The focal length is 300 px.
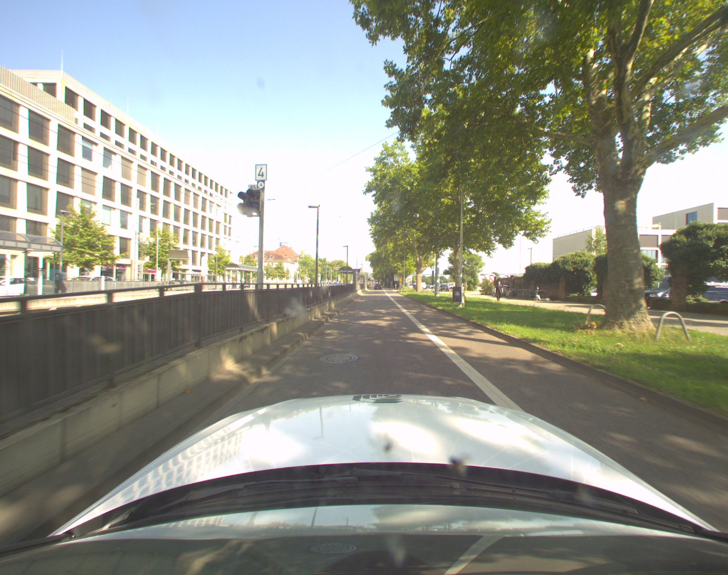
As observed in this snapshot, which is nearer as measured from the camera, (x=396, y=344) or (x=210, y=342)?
(x=210, y=342)

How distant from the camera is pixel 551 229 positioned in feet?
68.6

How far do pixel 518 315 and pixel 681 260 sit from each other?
10181 millimetres

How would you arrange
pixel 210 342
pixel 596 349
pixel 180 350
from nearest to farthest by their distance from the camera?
pixel 180 350, pixel 210 342, pixel 596 349

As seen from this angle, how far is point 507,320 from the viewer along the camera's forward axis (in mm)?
10500

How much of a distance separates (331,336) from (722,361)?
8.07m

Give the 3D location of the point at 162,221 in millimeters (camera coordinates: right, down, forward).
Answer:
(-33494, -10785, 50397)

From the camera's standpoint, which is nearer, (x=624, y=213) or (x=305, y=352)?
(x=305, y=352)

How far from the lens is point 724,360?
510 centimetres

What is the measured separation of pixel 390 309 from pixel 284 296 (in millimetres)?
9718

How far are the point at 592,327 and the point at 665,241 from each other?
42.2 feet

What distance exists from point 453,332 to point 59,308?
16028mm

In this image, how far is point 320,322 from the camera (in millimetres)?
11127

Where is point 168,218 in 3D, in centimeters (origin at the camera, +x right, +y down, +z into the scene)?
(-3365, -1180, 5206)

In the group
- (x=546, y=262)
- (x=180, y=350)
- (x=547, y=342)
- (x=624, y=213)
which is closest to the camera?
(x=180, y=350)

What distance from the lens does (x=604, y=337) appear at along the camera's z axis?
23.6ft

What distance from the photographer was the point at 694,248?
1381 centimetres

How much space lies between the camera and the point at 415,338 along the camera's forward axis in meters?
8.24

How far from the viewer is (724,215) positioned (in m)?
64.0

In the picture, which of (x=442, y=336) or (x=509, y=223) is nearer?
(x=442, y=336)

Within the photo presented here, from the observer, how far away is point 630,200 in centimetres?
781

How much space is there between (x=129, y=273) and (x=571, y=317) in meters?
53.4

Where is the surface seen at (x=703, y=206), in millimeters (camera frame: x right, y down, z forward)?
(78804, -18606, 66271)
